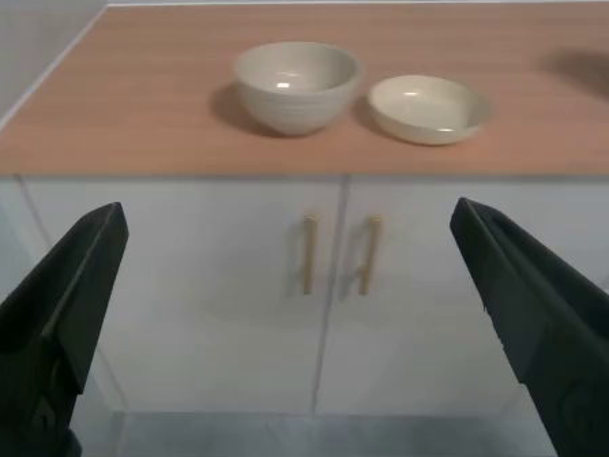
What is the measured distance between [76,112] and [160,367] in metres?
0.48

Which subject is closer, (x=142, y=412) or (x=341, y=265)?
(x=341, y=265)

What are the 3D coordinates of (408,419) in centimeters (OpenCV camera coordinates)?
(23.2, 43.3, 102.5)

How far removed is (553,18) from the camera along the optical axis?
2.790 feet

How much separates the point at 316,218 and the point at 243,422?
0.66 metres

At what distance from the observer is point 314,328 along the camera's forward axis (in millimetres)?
713

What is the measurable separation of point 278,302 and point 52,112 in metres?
0.39

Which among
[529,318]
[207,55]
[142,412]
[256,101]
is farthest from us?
[142,412]

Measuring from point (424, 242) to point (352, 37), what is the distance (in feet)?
1.23

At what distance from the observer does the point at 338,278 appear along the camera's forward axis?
0.62 meters

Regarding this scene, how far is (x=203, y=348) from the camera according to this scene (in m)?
0.74

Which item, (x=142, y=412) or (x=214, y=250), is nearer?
(x=214, y=250)

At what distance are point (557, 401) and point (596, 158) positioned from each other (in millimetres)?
495

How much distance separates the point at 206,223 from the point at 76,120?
191 millimetres

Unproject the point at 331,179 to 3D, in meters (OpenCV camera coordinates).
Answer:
(0.029, -0.054, 0.499)

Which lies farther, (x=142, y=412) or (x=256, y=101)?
(x=142, y=412)

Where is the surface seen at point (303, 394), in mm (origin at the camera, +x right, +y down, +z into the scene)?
(-4, 331, 882)

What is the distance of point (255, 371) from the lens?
0.81 m

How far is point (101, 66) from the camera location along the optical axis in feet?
1.98

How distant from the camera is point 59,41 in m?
0.61

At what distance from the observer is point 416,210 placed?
0.54 metres

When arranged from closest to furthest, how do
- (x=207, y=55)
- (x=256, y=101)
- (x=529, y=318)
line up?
(x=529, y=318)
(x=256, y=101)
(x=207, y=55)

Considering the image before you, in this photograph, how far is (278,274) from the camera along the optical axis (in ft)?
2.00
